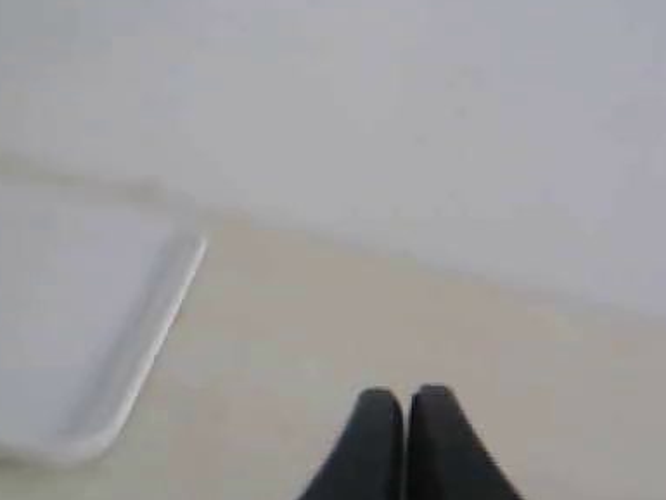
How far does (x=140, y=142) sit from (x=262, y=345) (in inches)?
10.82

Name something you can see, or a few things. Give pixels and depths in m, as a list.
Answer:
- tray [11, 312]: 0.484 m

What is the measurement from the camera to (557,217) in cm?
66.8

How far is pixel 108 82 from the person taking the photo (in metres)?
0.70

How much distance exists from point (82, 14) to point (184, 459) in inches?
15.65

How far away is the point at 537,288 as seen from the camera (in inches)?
25.34

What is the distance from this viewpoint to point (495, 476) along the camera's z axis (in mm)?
92

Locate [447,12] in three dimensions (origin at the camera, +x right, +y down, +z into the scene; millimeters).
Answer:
(83, -174, 615)

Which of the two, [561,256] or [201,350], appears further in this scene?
[561,256]

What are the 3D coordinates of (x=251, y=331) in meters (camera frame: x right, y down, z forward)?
(-0.048, 0.049, 0.520)

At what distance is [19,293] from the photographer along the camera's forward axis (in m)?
0.50

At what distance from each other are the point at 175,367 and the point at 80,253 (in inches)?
4.53

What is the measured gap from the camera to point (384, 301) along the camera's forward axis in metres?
0.58

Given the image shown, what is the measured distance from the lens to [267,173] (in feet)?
2.31

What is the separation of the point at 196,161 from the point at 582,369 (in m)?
0.34

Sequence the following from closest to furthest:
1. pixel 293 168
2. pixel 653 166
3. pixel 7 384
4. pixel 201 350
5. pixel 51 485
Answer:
1. pixel 51 485
2. pixel 7 384
3. pixel 201 350
4. pixel 653 166
5. pixel 293 168

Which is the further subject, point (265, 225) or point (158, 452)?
point (265, 225)

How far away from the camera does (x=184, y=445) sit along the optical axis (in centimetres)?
42.9
